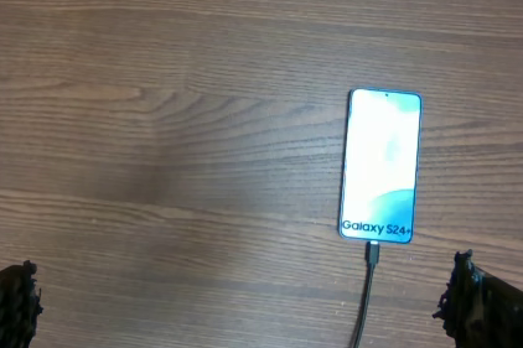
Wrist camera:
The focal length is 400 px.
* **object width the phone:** 7 cm
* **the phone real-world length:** 15 cm
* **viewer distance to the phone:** 42 cm
